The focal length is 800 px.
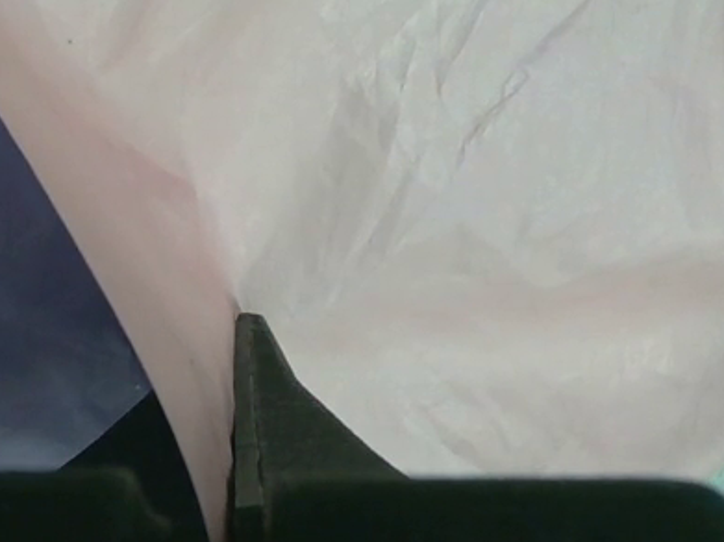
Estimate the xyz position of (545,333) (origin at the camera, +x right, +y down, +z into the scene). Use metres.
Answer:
(0.049, 0.017, 0.227)

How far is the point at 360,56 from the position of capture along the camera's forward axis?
0.158 metres

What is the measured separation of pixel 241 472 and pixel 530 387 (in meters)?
0.164

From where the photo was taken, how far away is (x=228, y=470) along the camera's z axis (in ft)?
0.262

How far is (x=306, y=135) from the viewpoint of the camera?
0.154 meters

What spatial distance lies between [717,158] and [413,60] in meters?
0.138

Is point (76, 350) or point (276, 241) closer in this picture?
point (76, 350)

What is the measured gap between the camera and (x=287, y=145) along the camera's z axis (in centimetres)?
15.2

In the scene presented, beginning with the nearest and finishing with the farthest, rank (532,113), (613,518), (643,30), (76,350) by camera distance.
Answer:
(613,518) < (76,350) < (532,113) < (643,30)

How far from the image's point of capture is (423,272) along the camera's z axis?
185mm

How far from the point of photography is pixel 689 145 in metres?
0.250

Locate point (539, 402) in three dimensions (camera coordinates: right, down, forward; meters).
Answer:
(0.049, 0.037, 0.236)

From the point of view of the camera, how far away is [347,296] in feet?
0.564

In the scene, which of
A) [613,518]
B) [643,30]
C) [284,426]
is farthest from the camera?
[643,30]

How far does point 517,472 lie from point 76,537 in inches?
8.51

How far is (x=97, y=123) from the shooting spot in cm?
12.5

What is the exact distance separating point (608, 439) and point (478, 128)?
0.130 meters

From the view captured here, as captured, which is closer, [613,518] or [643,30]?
[613,518]

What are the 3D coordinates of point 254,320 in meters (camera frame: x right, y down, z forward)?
(-0.019, 0.008, 0.136)

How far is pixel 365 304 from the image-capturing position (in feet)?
0.580

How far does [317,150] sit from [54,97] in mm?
54

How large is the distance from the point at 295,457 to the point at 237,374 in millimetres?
29

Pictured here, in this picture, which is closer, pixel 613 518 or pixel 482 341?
pixel 613 518
